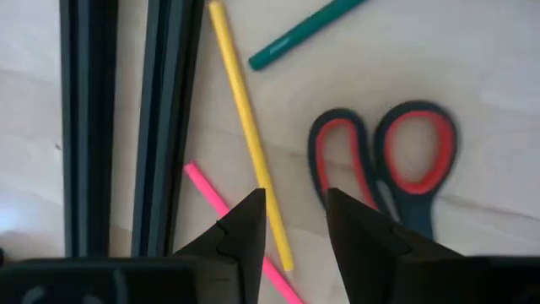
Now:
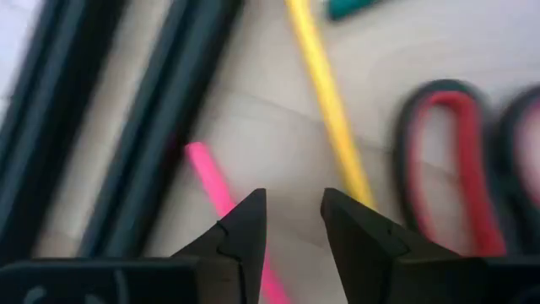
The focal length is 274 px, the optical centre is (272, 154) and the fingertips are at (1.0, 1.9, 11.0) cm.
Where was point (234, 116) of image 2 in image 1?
[206, 143]
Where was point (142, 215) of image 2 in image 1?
[163, 215]
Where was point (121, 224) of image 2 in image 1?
[153, 222]
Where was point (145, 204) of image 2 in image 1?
[164, 208]
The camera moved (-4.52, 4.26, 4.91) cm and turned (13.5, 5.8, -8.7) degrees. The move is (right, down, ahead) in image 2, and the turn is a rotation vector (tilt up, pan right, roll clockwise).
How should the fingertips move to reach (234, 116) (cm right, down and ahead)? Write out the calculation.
Match in image 1: (206, 143)
Lens distortion: small
With the camera's turn undone = (206, 143) rotated by (-13.5, -5.8, 8.7) degrees = (172, 196)
Parallax in y = 196 − 116 = 80 px
Pixels from centre = 196 − 154 = 42 px
Depth = (focal length × move down − pixels from centre × move ahead) ÷ parallax = (274 × 4.26 − 42 × 4.91) ÷ 80 = (1167.24 − 206.22) ÷ 80 = 961.02 ÷ 80 = 12.0 cm
Right of the camera = (x − centre x) × depth ÷ focal length = (234 − 272) × 12.0 ÷ 274 = -1.7 cm
Down from the camera = (y − centre y) × depth ÷ focal length = (116 − 154) × 12.0 ÷ 274 = -1.7 cm
From the fingertips = (right, down, depth) − fingertips = (-1.7, -1.7, 12.0) − (1.0, 1.9, 11.0) = (-2.7, -3.6, 1.0) cm
Is that point where the fingertips would close? no
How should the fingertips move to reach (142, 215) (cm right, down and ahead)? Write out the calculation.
Match in image 1: (163, 215)
Lens distortion: small
With the camera's turn undone = (163, 215) rotated by (-13.5, -5.8, 8.7) degrees = (104, 270)
Parallax in y = 270 − 215 = 55 px
Pixels from centre = 270 − 154 = 116 px
Depth = (focal length × move down − pixels from centre × move ahead) ÷ parallax = (274 × 4.26 − 116 × 4.91) ÷ 55 = (1167.24 − 569.56) ÷ 55 = 597.68 ÷ 55 = 10.9 cm
Right of the camera = (x − centre x) × depth ÷ focal length = (142 − 272) × 10.9 ÷ 274 = -5.2 cm
Down from the camera = (y − centre y) × depth ÷ focal length = (215 − 154) × 10.9 ÷ 274 = 2.4 cm
From the fingertips = (right, down, depth) − fingertips = (-5.2, 2.4, 10.9) − (1.0, 1.9, 11.0) = (-6.2, 0.5, -0.1) cm
Is that point where the fingertips would close? no
